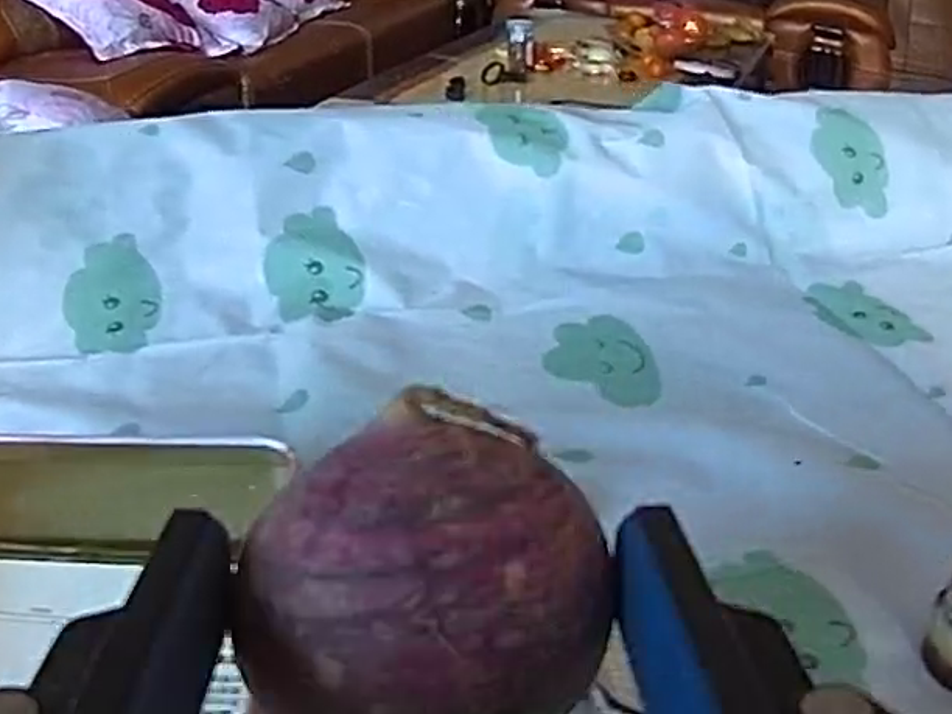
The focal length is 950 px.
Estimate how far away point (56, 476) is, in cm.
25.5
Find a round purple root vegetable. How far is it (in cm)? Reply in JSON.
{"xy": [427, 584], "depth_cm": 10.1}
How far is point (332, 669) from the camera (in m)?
0.099
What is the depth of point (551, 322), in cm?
40.0
